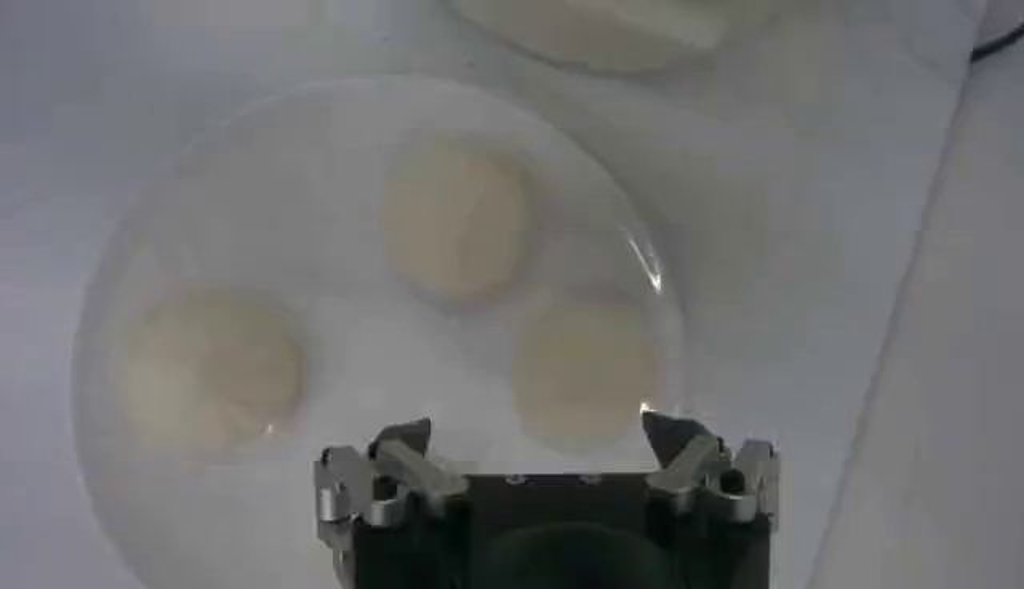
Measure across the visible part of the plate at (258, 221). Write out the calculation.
True size ≈ 30.5 cm
Edges: (76, 428), (635, 217)
Size in the image = √((635 - 76)² + (428 - 217)²) = 597 px
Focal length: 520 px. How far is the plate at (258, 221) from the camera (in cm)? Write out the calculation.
Distance = focal length · true size / size in the image = 520 · 30.5 / 597 = 26.6 cm
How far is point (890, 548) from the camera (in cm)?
34.7
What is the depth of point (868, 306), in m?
0.344
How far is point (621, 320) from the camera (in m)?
0.303
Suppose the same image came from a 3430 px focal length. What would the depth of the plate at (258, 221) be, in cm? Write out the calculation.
Distance = focal length · true size / size in the image = 3430 · 30.5 / 597 = 175.2 cm
